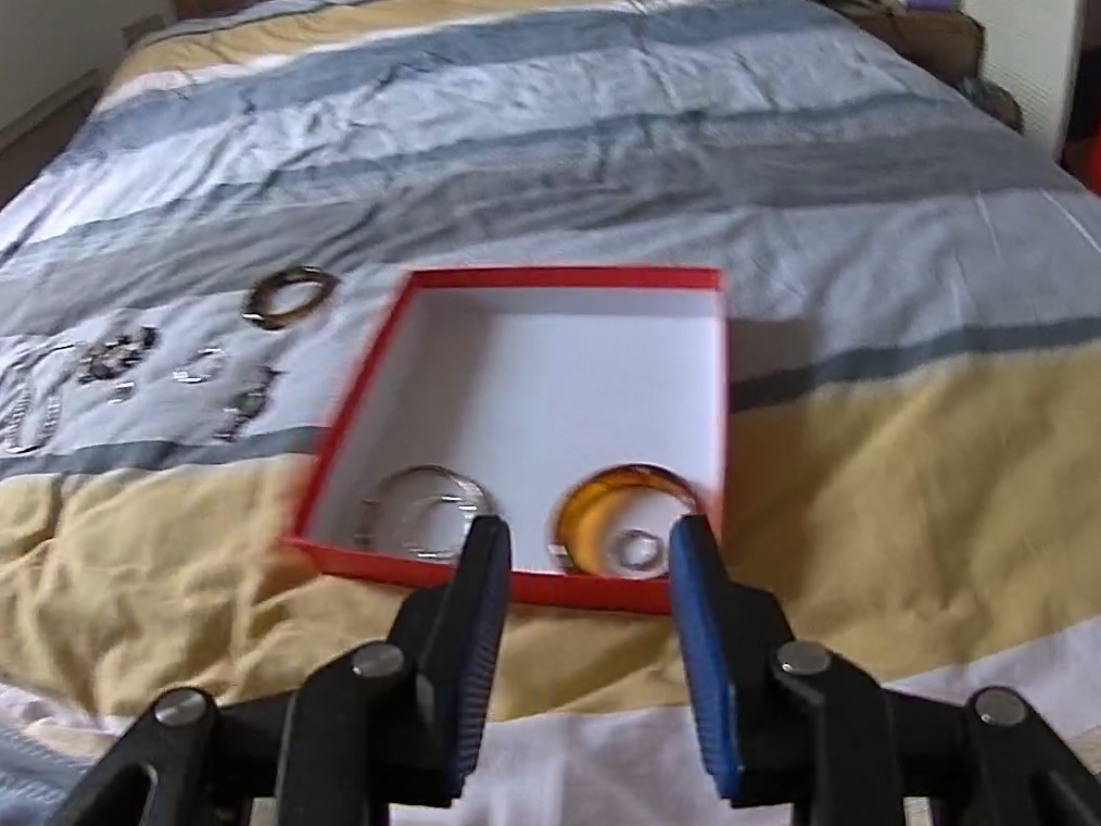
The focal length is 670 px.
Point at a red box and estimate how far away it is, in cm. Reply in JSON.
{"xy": [523, 379], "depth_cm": 40.1}
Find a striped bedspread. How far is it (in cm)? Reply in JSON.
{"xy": [1007, 459], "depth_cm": 30.0}
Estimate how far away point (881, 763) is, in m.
0.056
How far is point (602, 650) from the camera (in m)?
0.269
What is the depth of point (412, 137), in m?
0.758
